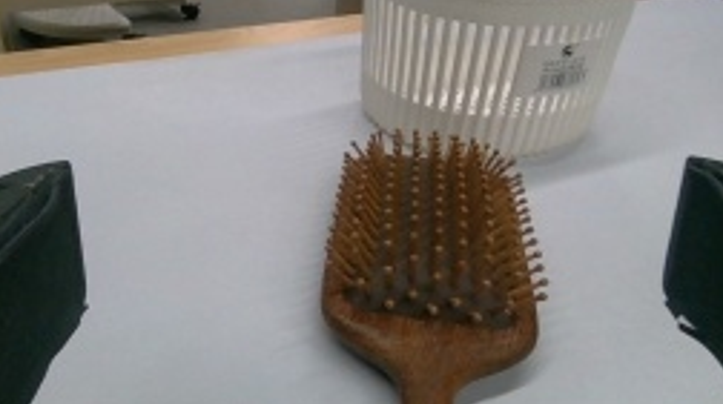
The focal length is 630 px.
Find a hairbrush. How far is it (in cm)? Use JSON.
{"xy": [431, 276], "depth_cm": 23.5}
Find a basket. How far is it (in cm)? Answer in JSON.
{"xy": [497, 30], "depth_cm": 30.7}
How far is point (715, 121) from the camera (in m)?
0.408
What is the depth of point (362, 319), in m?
0.226
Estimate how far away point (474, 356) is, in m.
0.215
